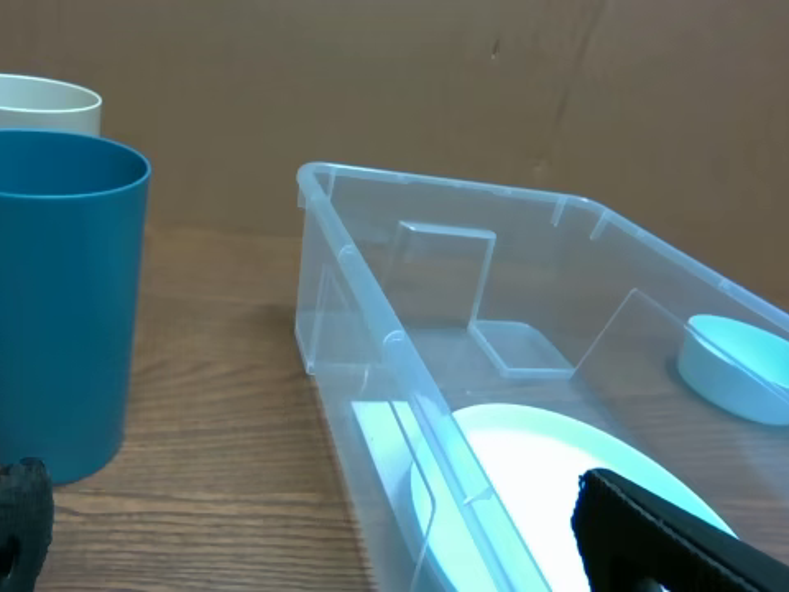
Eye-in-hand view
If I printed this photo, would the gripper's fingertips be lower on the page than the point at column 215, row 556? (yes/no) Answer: No.
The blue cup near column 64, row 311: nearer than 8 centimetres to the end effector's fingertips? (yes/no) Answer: no
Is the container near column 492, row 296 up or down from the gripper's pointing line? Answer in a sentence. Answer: In the gripper frame, the vertical direction toward the container near column 492, row 296 is down.
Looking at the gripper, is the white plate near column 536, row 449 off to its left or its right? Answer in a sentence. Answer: That's right.
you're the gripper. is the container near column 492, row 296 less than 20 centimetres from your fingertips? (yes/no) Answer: no
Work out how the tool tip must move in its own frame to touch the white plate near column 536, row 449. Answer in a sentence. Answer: You'd move 14.1 centimetres right, 16.6 centimetres down and 19.4 centimetres forward.
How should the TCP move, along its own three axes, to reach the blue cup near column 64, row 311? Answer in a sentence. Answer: The fingertips will meet the blue cup near column 64, row 311 after a gripper-frame move of 10.7 centimetres left, 3.3 centimetres down and 13.0 centimetres forward.
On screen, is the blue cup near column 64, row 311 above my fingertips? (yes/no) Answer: Yes.
